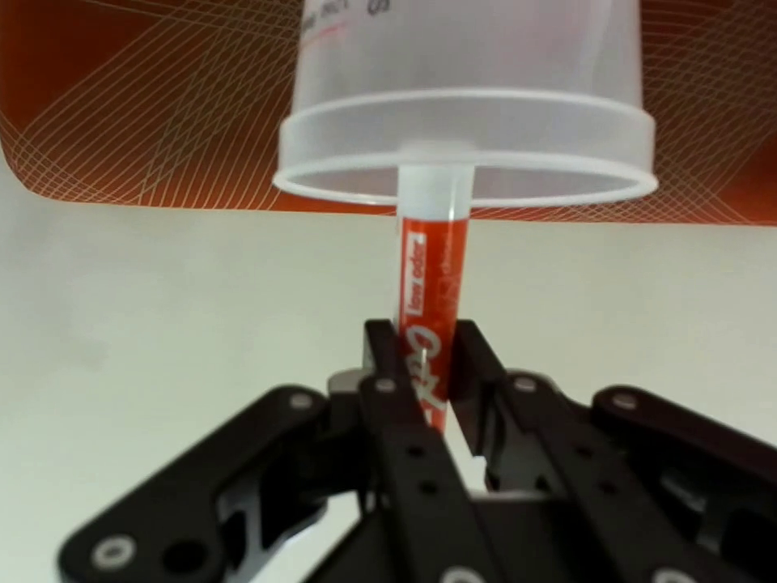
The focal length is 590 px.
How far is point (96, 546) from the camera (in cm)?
8.3
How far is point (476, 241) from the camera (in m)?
1.043
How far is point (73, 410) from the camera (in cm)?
100.6
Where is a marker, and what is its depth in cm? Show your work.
Pixel: (433, 272)
Edges: (399, 297), (458, 298)
Size in pixels = √((458 - 399)² + (298 - 297)²) = 59 px
Actual size ≈ 1.5 cm
Distance = focal length × actual size / size in pixels = 590 × 1.5 / 59 = 15.0 cm
